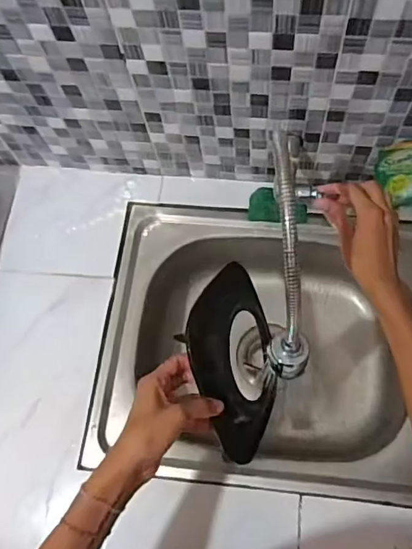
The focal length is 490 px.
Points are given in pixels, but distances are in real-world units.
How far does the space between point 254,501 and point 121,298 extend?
336 millimetres

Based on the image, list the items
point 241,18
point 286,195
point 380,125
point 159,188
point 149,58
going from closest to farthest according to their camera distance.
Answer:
1. point 286,195
2. point 241,18
3. point 149,58
4. point 380,125
5. point 159,188

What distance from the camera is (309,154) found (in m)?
0.70

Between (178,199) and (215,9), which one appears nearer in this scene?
(215,9)

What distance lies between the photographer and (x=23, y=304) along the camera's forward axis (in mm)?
772

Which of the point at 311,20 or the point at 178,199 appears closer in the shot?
the point at 311,20

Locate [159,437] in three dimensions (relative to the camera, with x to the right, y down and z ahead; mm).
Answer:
(-43, 154, 481)

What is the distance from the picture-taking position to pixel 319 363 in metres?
0.83

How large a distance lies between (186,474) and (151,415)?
229 millimetres

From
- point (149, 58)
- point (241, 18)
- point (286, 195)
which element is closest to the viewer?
point (286, 195)

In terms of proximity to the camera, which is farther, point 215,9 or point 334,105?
point 334,105

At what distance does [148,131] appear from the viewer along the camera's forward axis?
0.70 metres

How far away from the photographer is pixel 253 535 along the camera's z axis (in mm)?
640

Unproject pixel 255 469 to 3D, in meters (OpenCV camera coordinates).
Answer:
(0.067, 0.258, 0.672)

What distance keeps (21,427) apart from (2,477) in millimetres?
64

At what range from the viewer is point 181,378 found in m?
0.56

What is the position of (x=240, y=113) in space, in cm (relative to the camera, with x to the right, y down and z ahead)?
(4.6, -21.5, 63.5)

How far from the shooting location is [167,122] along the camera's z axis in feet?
2.21

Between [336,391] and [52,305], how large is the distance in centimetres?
47.7

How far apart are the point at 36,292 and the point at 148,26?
0.44 meters

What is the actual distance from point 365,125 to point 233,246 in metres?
0.30

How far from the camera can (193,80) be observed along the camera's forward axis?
1.903ft

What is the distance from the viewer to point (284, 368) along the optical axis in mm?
575
